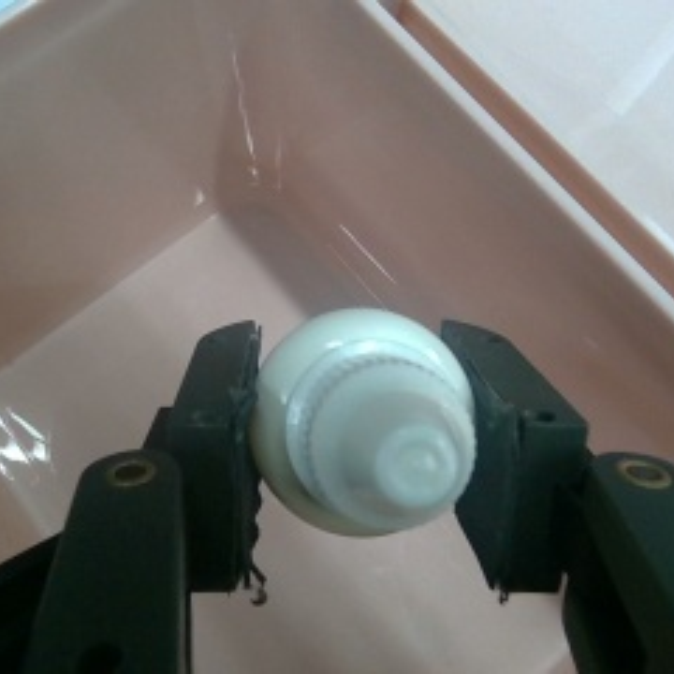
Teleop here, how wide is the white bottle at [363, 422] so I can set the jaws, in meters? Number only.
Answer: 0.029
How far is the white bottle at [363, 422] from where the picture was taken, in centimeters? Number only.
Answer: 7.6
